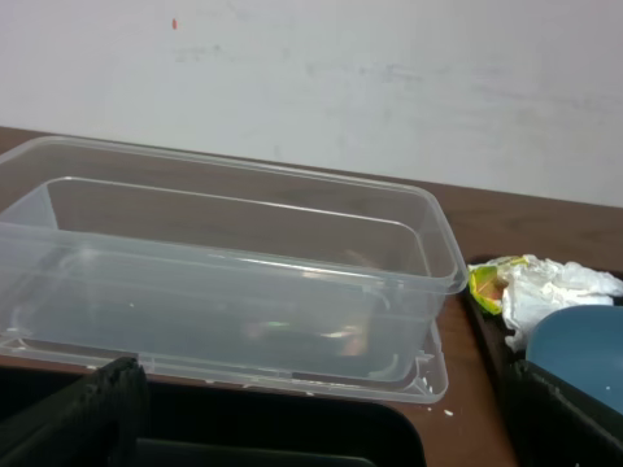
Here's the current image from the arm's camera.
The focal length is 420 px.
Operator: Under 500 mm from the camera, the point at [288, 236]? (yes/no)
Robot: Yes.
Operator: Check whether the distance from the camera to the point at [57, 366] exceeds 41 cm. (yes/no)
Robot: No.
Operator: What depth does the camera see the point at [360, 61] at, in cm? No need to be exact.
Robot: 54 cm.
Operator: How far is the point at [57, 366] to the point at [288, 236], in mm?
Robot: 194 mm.
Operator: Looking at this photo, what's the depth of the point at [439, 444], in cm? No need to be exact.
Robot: 26 cm.
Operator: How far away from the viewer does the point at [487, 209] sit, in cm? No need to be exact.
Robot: 56 cm.
